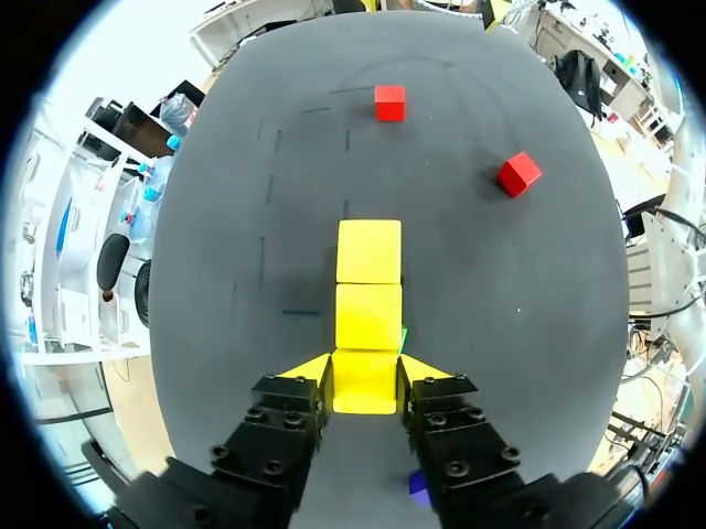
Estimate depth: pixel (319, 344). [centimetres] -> It's 19.5 centimetres away.
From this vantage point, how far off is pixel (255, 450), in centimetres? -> Roughly 4.7 centimetres from the viewpoint.
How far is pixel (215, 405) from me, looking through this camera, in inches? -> Pixel (215, 405) sits about 7.7 inches away.
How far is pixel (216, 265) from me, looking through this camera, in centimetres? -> 21.8 centimetres from the camera.
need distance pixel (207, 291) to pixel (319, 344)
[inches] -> Somewhere around 5.6 inches.
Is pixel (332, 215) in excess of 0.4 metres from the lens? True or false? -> False.
